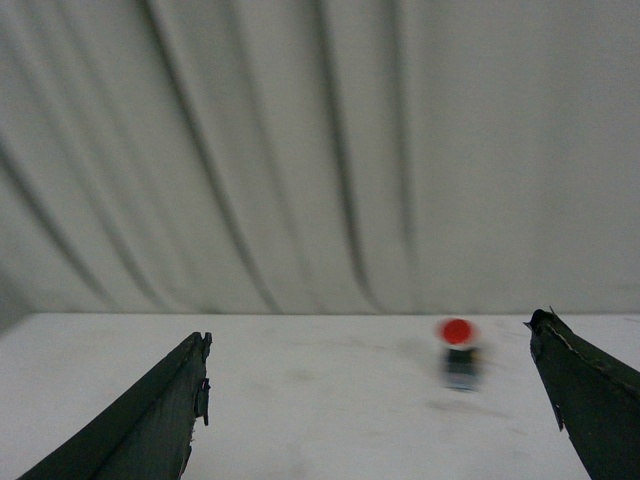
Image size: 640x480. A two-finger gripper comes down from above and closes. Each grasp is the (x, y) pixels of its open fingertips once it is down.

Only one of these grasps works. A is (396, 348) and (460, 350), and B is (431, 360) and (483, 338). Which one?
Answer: B

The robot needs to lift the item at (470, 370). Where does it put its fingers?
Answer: [[421, 353], [496, 346]]

